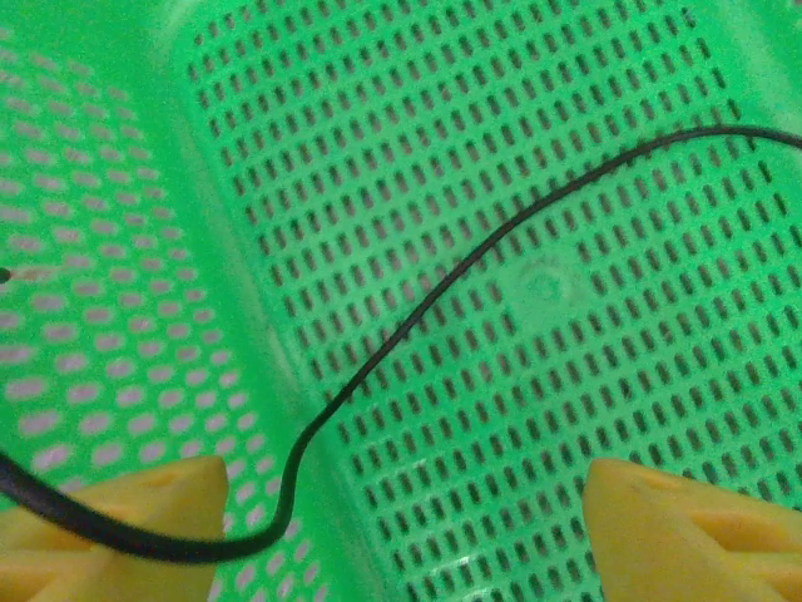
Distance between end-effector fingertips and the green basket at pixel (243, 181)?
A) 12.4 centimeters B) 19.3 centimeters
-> A)
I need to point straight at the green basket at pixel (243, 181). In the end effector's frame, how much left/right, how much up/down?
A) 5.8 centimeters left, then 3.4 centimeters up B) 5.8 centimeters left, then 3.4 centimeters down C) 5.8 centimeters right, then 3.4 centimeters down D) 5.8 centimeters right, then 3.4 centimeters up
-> A)
